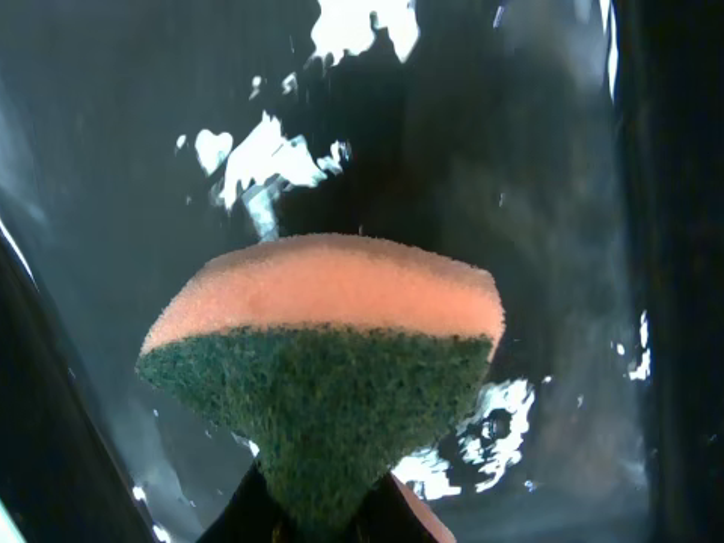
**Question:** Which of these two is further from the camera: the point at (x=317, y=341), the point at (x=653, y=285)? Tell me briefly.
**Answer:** My answer is the point at (x=653, y=285).

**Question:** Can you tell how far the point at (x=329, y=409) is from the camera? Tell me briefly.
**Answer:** I'd estimate 7.3cm.

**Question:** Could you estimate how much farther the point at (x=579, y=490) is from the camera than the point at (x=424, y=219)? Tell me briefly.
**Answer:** Looks like 3.1cm.

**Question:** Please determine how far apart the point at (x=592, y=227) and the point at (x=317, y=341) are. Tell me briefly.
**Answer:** Straight line: 9.9cm.

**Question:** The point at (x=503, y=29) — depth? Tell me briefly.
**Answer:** The camera is 12.2cm from the point at (x=503, y=29).

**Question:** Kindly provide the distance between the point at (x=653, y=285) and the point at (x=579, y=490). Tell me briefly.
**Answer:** roughly 7.6cm

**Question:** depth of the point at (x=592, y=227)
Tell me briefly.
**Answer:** 13.9cm, roughly.

